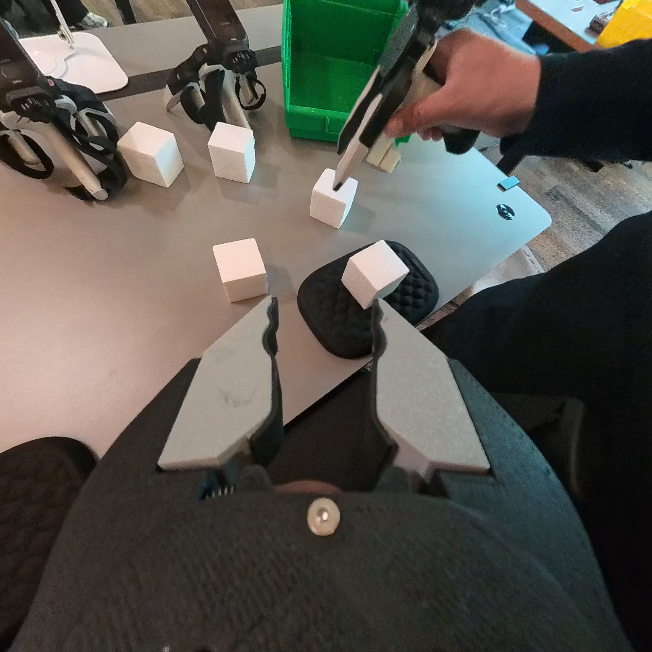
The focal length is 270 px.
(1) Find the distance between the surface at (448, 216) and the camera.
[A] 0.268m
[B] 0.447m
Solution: B
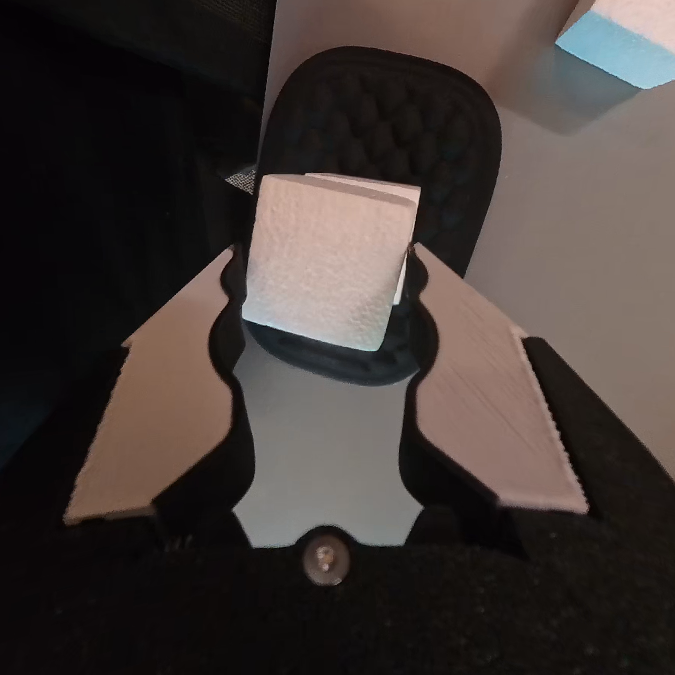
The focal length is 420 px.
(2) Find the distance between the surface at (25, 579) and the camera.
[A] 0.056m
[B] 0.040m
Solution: A
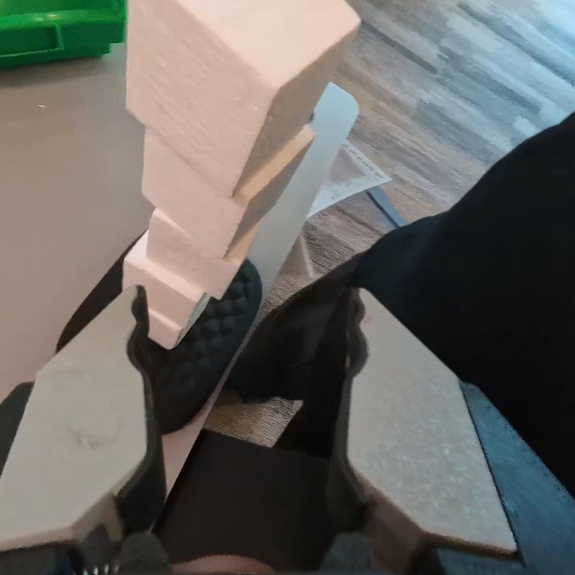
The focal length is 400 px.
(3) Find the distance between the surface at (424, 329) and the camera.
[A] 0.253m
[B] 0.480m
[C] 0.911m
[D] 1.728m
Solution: A
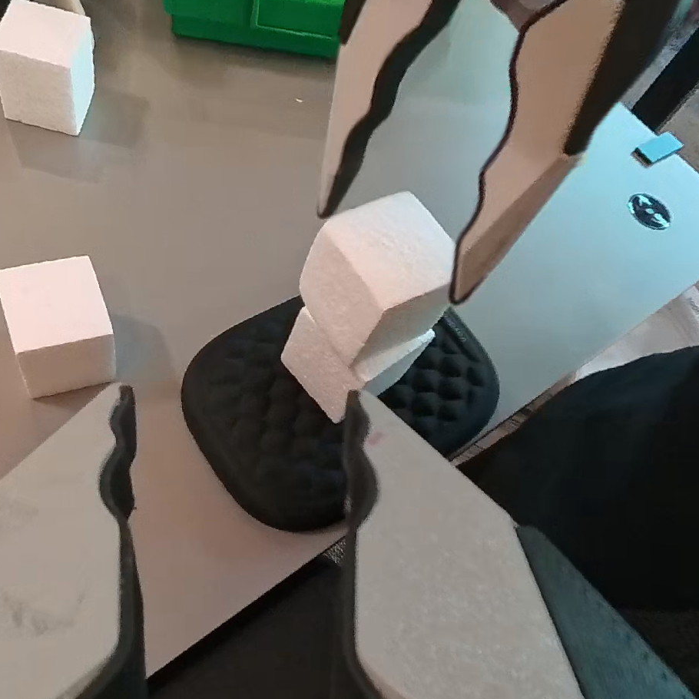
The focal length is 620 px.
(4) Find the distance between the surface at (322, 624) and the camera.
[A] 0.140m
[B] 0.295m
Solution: B
